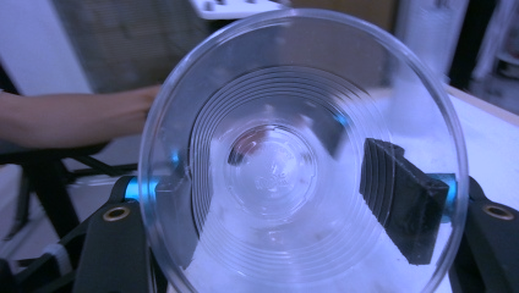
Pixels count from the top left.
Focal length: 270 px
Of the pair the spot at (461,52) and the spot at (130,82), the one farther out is the spot at (130,82).
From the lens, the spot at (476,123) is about 1.4 feet away.
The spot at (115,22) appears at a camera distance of 6.8 feet.
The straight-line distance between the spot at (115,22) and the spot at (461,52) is 7.4 feet.
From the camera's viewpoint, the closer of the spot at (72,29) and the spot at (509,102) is the spot at (509,102).
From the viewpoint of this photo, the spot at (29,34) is 6.2 feet away.
